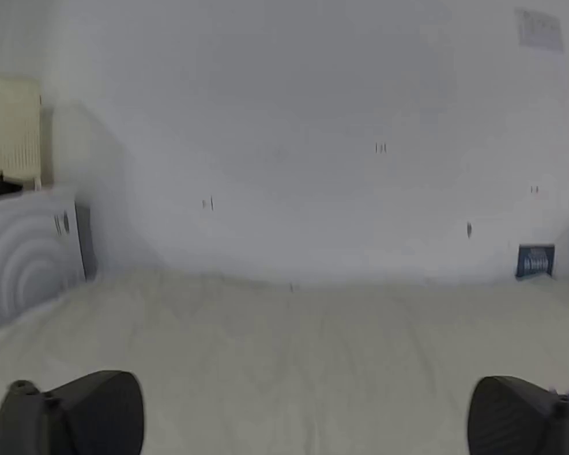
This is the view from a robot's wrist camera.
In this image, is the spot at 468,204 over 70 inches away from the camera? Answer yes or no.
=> No.
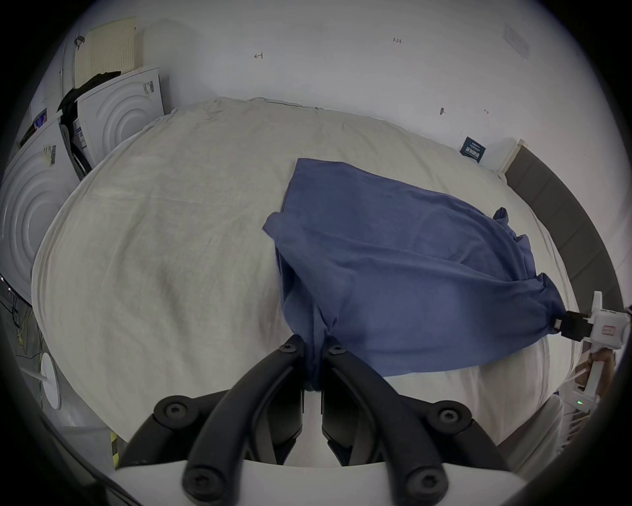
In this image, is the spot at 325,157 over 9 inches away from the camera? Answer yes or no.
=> Yes.
